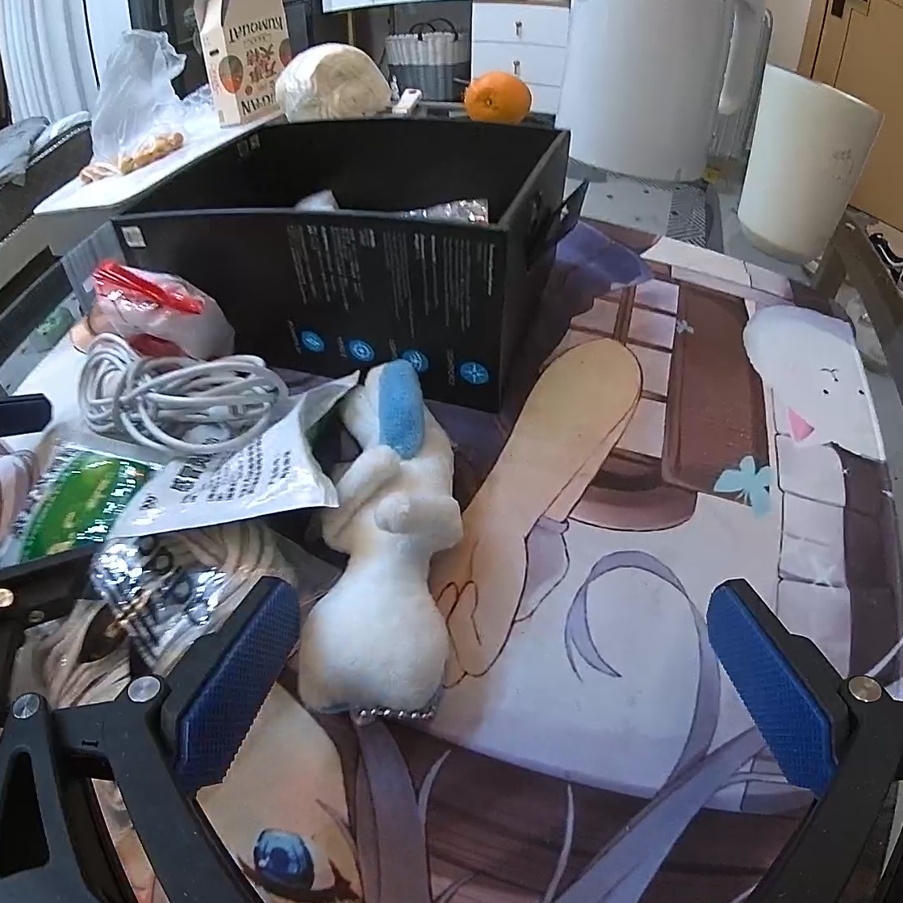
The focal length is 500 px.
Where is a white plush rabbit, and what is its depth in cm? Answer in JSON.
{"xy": [375, 640], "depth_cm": 10.7}
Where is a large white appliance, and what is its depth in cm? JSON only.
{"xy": [653, 78], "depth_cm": 29.5}
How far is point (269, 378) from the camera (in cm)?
14.3
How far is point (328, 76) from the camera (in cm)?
38.6
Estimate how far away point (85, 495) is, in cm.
12.9
